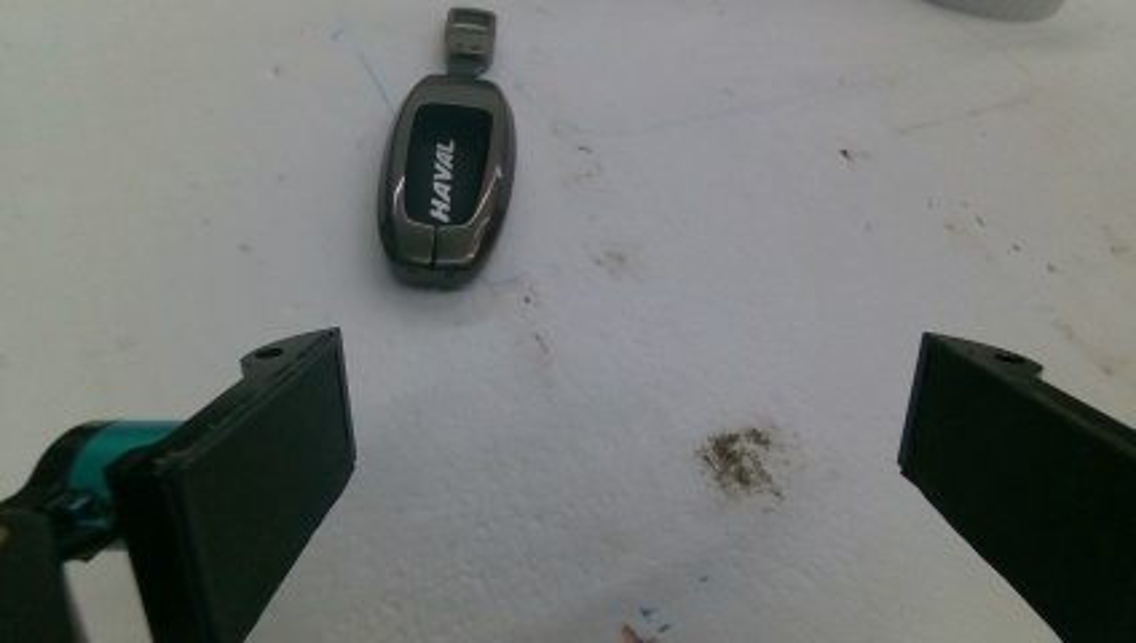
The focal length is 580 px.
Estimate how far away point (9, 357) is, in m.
0.143
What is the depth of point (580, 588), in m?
0.133
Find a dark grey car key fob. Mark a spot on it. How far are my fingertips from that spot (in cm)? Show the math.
Where the fingertips would meet: pixel (617, 360), depth ≈ 11.4 cm
Dark grey car key fob: pixel (451, 146), depth ≈ 18.9 cm
Ahead = object depth − fingertip depth = 18.9 − 11.4 = 7.5 cm
Right of the fingertips ≈ -4.8 cm
Down from the fingertips ≈ -6.5 cm
Distance = √(ahead² + right² + down²) = √(7.5² + (-4.8)² + (-6.5)²) = 11.0 cm
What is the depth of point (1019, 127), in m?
0.283
